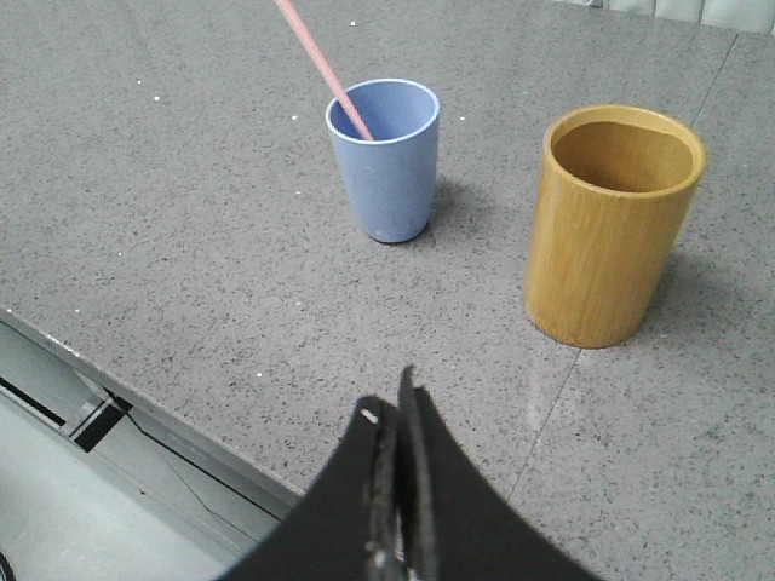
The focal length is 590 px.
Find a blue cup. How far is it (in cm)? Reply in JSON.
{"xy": [389, 172], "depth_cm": 40.4}
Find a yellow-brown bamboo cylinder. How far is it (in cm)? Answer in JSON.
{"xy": [623, 166], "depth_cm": 36.4}
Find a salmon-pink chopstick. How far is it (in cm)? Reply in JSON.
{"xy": [303, 33], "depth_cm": 39.9}
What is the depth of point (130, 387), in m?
0.408
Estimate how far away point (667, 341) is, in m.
0.388
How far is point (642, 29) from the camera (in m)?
0.660
